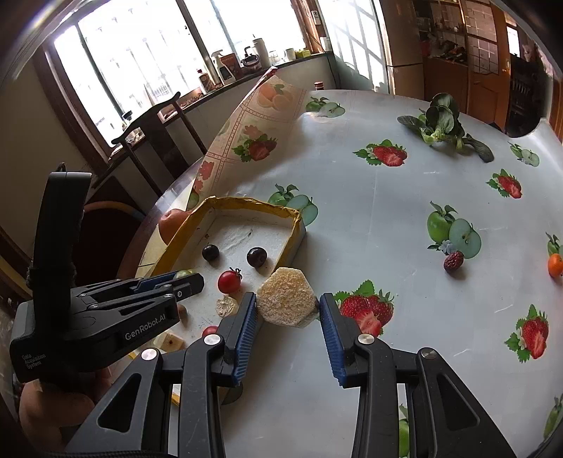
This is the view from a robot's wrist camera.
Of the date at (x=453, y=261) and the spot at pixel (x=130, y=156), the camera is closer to the date at (x=453, y=261).
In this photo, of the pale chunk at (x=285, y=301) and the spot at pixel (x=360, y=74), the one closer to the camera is the pale chunk at (x=285, y=301).
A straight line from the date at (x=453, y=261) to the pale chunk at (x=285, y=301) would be 22.3 cm long.
